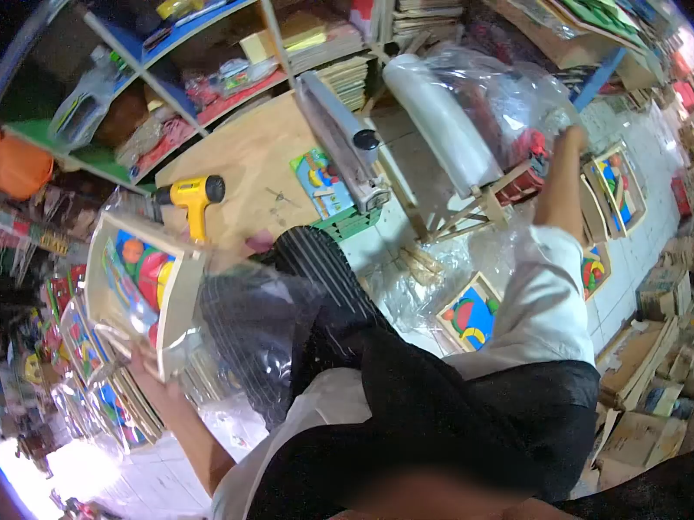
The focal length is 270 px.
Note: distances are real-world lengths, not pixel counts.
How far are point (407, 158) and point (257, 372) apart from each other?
911 millimetres

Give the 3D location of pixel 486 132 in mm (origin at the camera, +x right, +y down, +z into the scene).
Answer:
(397, -370, 629)

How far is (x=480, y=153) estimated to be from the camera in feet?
1.95

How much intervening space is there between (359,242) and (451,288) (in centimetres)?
34.9

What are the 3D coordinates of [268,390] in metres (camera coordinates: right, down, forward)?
(-0.158, 0.259, 0.469)

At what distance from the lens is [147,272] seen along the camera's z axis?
31.5 cm

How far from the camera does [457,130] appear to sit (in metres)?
0.62

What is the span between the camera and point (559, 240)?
0.27 metres

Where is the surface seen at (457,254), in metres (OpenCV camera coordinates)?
(0.388, -0.022, 0.885)

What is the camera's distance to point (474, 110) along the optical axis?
2.009 feet

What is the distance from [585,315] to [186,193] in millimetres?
793

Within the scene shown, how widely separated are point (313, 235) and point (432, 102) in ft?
1.66

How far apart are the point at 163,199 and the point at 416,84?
2.570 feet

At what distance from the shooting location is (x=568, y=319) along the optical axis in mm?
181

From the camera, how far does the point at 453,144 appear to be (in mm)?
625

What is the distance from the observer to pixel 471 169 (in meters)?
0.61

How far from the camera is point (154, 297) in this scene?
1.035 feet

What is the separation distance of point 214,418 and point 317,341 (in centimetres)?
77.9
